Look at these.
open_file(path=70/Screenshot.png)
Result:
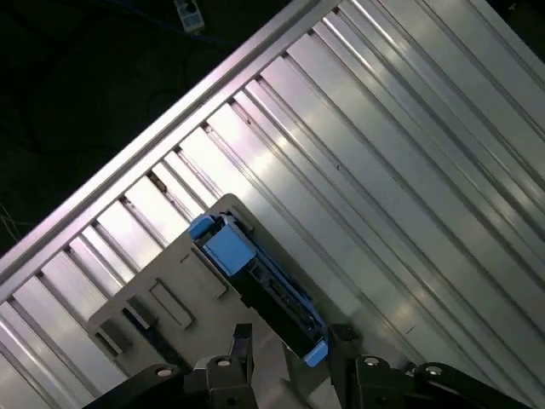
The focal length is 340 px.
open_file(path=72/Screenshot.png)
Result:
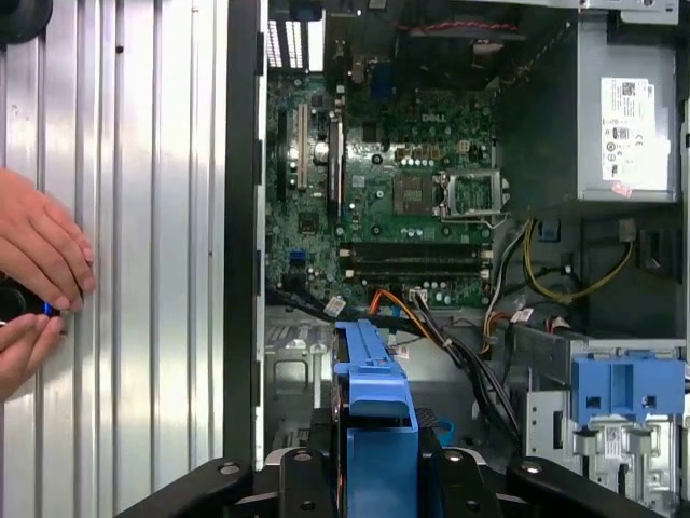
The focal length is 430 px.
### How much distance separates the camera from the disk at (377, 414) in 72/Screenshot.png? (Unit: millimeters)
127 millimetres

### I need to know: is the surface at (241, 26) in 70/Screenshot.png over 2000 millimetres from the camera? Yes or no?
no

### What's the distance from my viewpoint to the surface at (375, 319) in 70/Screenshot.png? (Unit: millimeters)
368 millimetres

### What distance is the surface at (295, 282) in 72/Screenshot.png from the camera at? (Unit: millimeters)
396 millimetres

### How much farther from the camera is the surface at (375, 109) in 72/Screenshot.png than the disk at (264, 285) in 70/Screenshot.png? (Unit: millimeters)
242 millimetres

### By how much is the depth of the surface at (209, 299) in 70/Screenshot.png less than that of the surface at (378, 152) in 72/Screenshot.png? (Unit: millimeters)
100 millimetres

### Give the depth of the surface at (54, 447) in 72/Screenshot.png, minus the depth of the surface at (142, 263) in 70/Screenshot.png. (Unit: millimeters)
85 millimetres

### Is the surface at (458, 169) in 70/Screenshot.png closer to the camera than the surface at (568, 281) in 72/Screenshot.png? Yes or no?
yes

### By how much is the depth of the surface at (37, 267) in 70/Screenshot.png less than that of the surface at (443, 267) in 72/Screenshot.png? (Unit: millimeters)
88 millimetres

